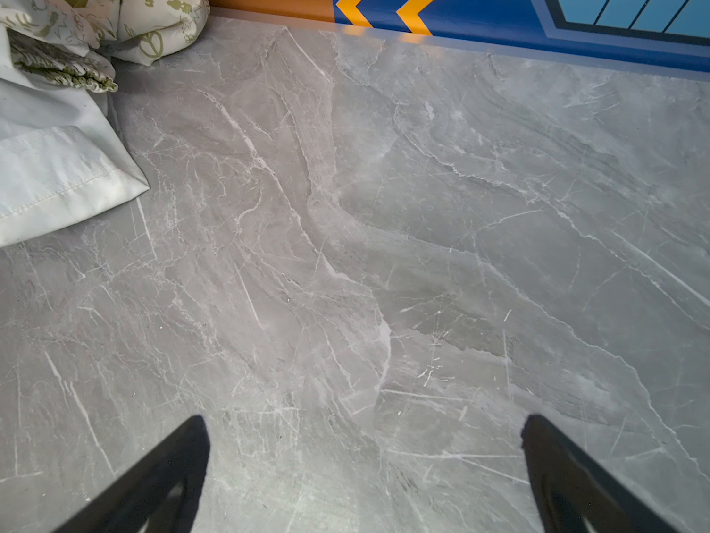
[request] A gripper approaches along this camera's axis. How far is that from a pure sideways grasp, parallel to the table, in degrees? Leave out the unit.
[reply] 70
